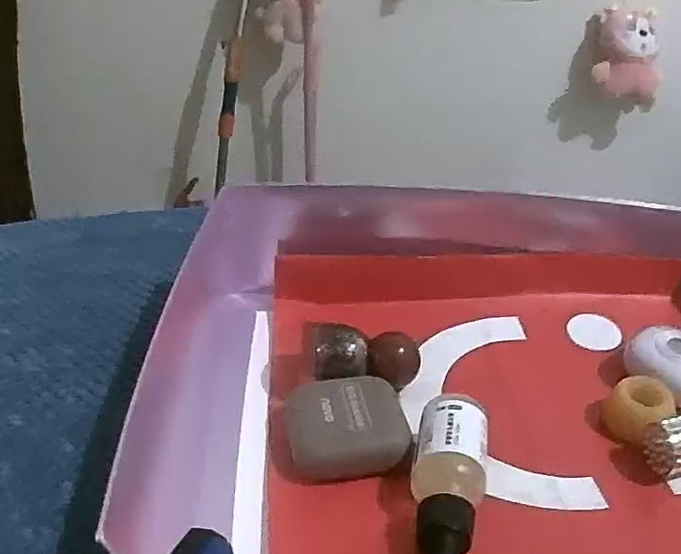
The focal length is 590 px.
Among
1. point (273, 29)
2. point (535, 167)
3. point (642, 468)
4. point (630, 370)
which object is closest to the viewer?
point (642, 468)

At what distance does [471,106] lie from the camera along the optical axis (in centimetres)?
132.5

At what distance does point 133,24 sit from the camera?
1230 mm

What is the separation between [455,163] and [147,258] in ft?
3.651

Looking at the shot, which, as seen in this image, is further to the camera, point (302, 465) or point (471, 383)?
point (471, 383)

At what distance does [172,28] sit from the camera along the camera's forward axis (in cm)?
123.8

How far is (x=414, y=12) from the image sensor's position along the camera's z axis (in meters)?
1.218

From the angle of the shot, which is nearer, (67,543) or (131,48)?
(67,543)

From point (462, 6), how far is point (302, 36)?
35.6 cm

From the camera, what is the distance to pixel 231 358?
11.56 inches

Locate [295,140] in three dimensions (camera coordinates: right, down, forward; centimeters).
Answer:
(-11.3, -31.9, 136.6)

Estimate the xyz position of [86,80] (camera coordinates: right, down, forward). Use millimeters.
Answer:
(-629, -482, 1292)

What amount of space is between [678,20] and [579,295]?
4.065ft

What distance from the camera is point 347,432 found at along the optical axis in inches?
8.90

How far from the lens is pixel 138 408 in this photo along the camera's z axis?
0.166 metres

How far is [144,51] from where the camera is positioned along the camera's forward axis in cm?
126.6

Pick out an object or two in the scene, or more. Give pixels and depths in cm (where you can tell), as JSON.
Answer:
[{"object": "dropper bottle", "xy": [449, 466], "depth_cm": 20.0}, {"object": "white round case", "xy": [675, 360], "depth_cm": 25.7}, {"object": "grey case", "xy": [348, 428], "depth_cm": 22.7}, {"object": "orange ring", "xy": [639, 408]}, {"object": "shallow pink-walled box", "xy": [174, 370], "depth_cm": 22.2}]

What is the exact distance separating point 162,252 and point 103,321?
0.082 metres
